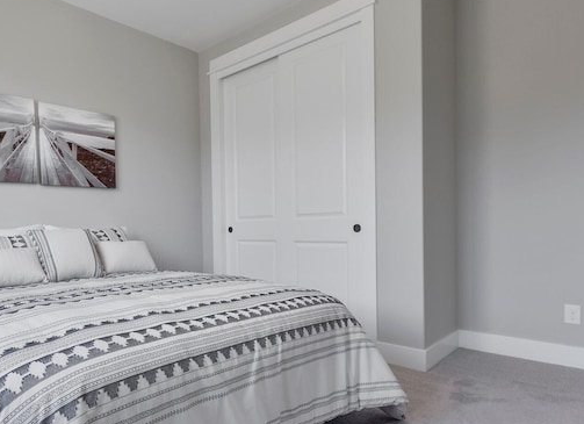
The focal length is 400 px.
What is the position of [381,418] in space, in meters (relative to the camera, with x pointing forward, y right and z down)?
(1.67, 0.38, 0.88)

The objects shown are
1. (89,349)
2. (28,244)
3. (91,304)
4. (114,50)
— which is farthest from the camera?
(114,50)

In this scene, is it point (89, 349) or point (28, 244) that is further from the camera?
point (28, 244)

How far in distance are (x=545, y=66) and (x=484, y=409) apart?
1.98 meters

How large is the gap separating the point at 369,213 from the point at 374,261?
31cm

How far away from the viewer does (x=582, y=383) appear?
1.97m

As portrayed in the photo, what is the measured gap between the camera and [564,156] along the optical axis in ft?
7.43

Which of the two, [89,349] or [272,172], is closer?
[89,349]

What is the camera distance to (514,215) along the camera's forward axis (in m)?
2.44

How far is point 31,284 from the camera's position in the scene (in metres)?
2.06

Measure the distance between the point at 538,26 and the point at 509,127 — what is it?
2.01 ft

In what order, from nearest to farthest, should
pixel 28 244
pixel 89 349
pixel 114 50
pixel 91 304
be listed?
pixel 89 349
pixel 91 304
pixel 28 244
pixel 114 50

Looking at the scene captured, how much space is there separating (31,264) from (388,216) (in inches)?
77.1

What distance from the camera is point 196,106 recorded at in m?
3.71

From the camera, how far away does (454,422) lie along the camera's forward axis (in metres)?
1.63

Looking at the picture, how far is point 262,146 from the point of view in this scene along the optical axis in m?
3.24

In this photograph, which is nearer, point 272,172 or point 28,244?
point 28,244

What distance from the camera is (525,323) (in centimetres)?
240

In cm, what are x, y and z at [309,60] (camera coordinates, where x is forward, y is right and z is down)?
(285, 13, -108)

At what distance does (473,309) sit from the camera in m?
2.61

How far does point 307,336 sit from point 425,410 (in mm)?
767

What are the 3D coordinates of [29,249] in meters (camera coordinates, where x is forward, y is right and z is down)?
(2.18, -1.39, 0.20)

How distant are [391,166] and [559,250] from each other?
110cm
